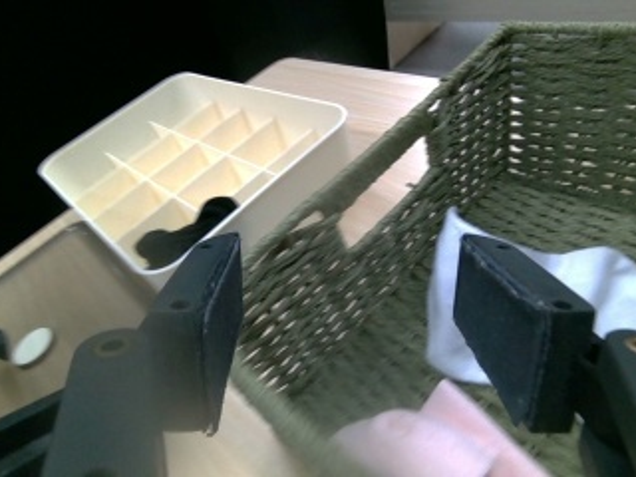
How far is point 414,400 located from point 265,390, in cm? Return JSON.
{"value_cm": 12.5}
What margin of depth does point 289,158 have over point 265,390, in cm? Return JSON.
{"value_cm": 28.3}
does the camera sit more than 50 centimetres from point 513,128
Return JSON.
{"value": false}
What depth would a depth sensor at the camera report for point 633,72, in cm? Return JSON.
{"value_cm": 23.5}
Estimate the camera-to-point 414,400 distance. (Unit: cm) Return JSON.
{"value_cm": 23.8}
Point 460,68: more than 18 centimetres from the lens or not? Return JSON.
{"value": true}
